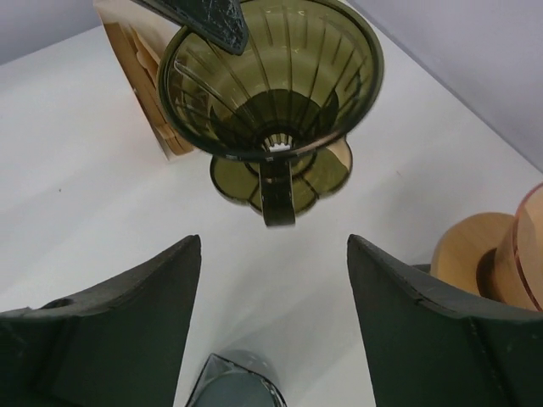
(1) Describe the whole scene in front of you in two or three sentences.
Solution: Your two dark gripper fingers reach in from the bottom corners over a plain white surface, with a ribbed, see-through green dripper near the top. Behind the dripper is a brown and pale paper-like packet, and at the right edge is a tan or peach-coloured object with a round base. A clear container with a dark greenish top is partly visible at the bottom.
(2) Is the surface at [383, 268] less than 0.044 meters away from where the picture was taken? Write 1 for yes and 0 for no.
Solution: 0
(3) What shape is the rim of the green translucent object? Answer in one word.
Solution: Round
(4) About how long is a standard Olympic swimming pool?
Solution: A standard Olympic swimming pool is 50 metres long.
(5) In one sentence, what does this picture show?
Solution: A translucent olive-green coffee dripper is near two dark gripper fingers above a white surface, with a few other objects around it.
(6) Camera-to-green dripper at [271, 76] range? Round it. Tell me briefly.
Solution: 0.20 meters from the camera.
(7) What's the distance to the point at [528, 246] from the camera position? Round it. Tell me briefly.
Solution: Depth: 0.18 meters.
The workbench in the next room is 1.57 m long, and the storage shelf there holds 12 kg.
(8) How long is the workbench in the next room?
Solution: The workbench in the next room is 1.57 m long.
